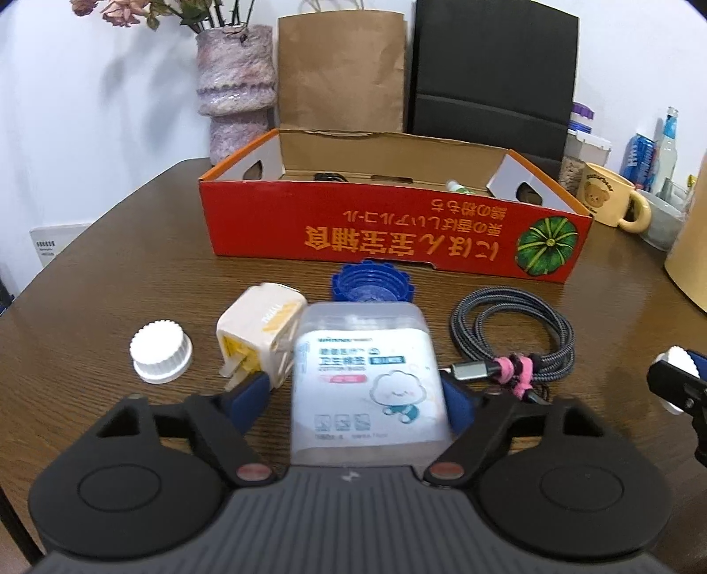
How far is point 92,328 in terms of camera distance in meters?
0.196

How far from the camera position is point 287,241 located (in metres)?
0.259

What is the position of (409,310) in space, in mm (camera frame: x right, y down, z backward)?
(28, 7, -159)

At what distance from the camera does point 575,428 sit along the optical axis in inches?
2.93

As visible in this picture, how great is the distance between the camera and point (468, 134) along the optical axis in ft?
1.409

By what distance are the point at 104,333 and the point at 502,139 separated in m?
0.542

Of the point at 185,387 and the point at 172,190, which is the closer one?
the point at 185,387

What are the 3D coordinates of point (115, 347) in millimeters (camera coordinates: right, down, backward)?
(-164, 37, -185)

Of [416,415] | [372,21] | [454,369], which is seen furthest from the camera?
[372,21]

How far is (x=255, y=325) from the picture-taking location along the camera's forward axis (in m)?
0.154

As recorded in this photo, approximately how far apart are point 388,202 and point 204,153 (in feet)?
1.741

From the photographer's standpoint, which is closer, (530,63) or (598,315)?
(598,315)

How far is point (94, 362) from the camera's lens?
0.172 metres

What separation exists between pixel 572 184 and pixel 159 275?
61.4 centimetres

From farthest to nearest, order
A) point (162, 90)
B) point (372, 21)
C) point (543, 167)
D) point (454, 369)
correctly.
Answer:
1. point (162, 90)
2. point (543, 167)
3. point (372, 21)
4. point (454, 369)

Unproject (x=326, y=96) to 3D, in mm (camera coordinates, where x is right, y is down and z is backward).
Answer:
(-40, -313, -452)

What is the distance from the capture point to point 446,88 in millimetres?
392

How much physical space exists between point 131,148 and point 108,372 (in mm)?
653

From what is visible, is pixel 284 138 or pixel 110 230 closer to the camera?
pixel 110 230

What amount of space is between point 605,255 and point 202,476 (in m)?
0.442

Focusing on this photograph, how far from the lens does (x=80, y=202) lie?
654mm

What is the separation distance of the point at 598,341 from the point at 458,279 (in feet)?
0.425

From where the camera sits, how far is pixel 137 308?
218 mm
